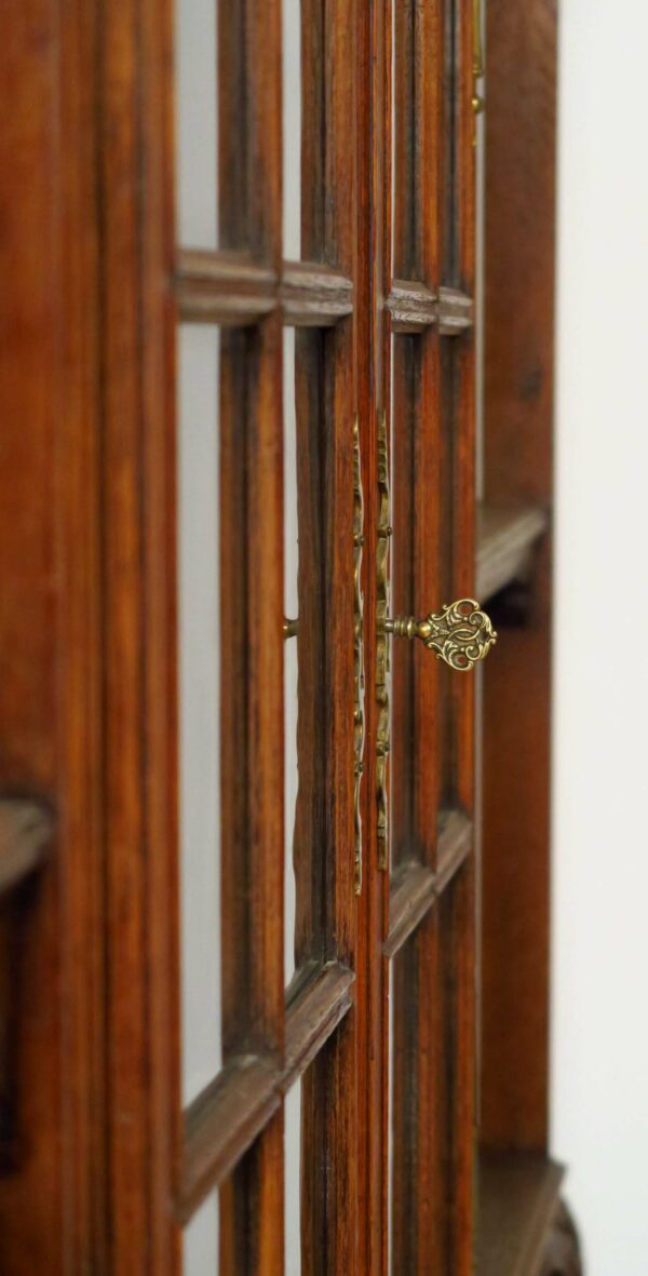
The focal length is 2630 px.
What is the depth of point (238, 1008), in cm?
102.8
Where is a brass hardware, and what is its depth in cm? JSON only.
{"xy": [358, 646], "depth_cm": 114.4}
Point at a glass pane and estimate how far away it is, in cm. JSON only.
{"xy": [197, 707], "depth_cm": 98.1}
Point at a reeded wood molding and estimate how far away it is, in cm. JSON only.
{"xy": [256, 1087], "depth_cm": 101.9}
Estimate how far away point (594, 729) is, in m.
1.81
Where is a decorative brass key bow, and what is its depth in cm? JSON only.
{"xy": [449, 633], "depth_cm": 123.0}
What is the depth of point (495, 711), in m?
1.82
